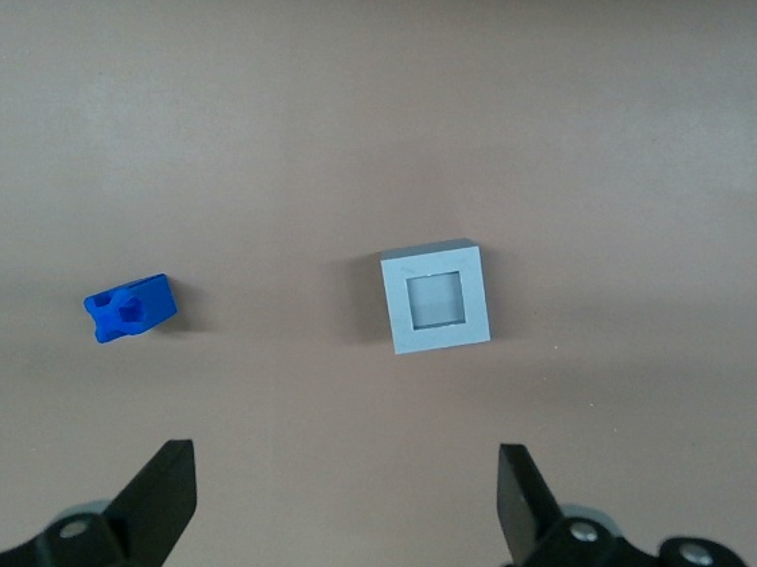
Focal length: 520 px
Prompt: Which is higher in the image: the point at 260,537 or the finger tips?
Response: the finger tips

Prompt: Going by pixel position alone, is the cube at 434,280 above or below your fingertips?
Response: above

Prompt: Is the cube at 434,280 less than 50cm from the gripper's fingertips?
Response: yes

